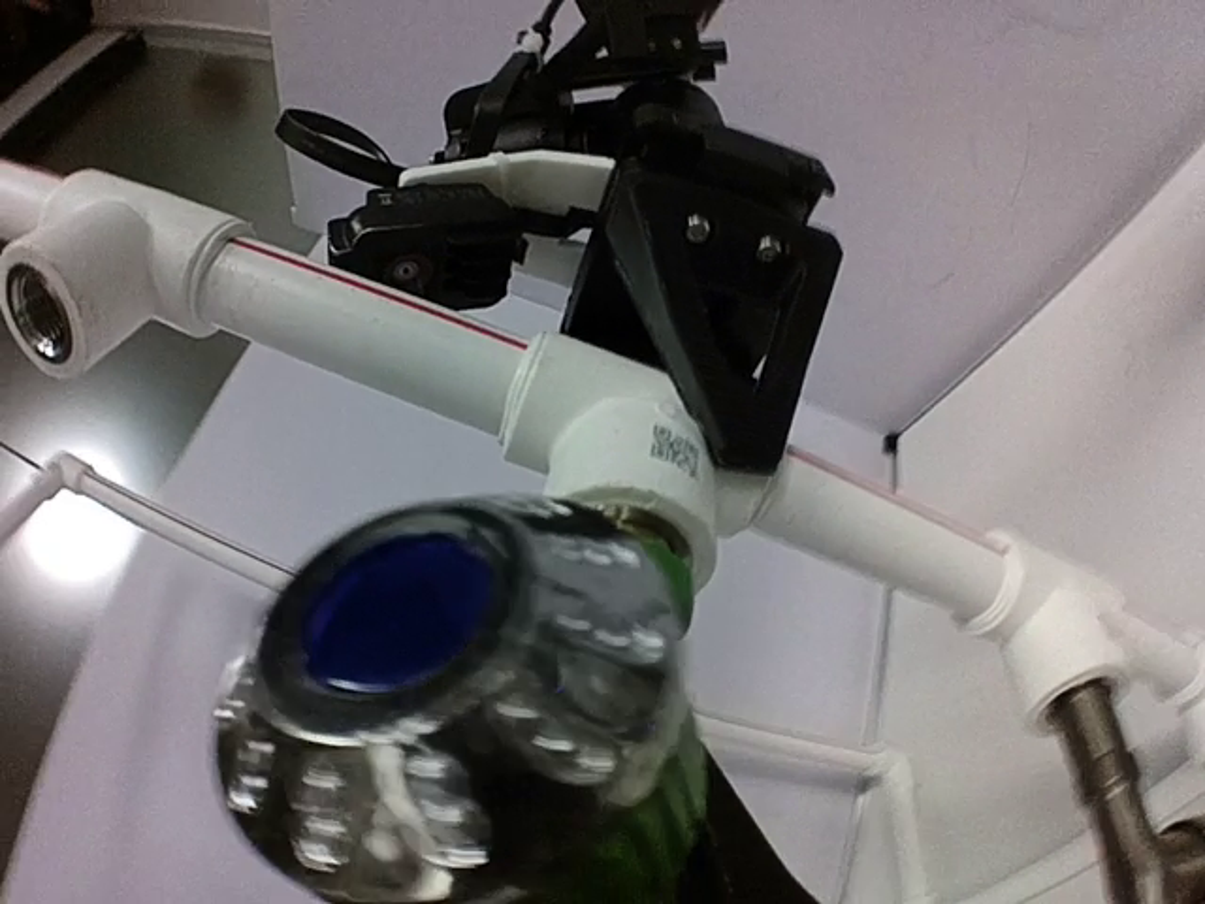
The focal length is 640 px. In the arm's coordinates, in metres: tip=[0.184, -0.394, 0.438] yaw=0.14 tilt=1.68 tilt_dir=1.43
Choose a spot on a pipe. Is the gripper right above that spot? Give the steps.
Pipe: at (386, 339)
Going straight down, the gripper lands: right of the image
Gap right in the image ≈ 0.046 m, ignoring height (the point only appears left of the landing spot because of the viewpoint)
Gap up in the image ≈ 0.068 m
Image right, in the arm's axes = (cos(yaw), sin(yaw)) = (cos(0.14), sin(0.14)) = (0.990, 0.140)
Image up, in the arm's axes = (-sin(yaw), cos(yaw)) = (-0.140, 0.990)
Move = gap right * image right + gap up * image up = 0.046 * (0.990, 0.140) + 0.068 * (-0.140, 0.990) = (0.036, 0.074) m
New position = tip + move = (0.184, -0.394) + (0.036, 0.074) = (0.220, -0.320) m
Distance to move = sqrt(0.036^2 + 0.074^2) = 0.082 m
Lined up (within 0.02 m)? 0.082 >= 0.02, so no
